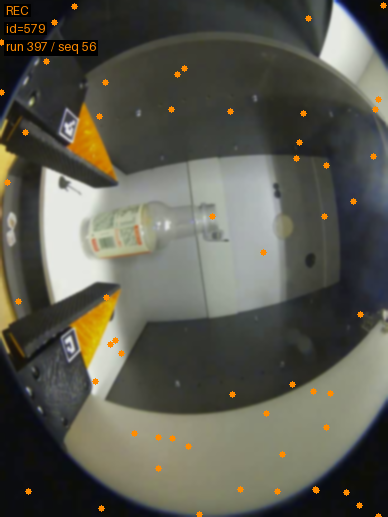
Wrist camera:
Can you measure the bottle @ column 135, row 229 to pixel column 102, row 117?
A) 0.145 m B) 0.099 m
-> A
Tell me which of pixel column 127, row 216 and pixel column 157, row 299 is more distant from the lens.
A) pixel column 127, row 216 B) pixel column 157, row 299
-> B
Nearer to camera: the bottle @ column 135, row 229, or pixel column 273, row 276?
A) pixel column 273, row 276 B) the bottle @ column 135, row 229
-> B
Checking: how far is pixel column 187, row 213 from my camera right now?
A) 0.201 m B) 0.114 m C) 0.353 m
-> A
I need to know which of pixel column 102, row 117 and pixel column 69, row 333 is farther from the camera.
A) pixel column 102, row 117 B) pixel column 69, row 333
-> A
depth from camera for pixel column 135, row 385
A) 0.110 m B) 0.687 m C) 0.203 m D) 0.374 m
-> C
